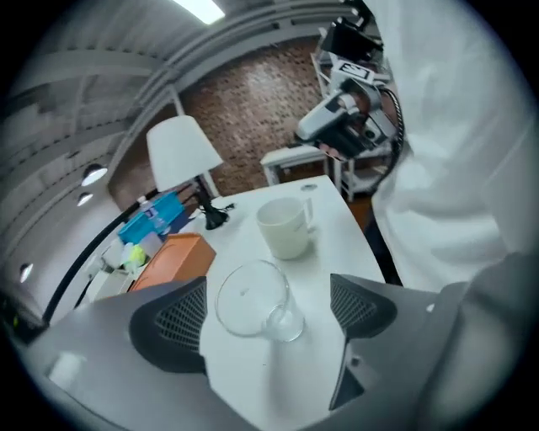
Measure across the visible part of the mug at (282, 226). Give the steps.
Actual span ≈ 12.5 cm
Edges: (278, 198), (288, 259)
Span in the image = √((288 - 278)² + (259 - 198)²) = 62 px
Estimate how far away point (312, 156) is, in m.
1.259
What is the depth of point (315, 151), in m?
1.167
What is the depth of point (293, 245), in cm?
22.0
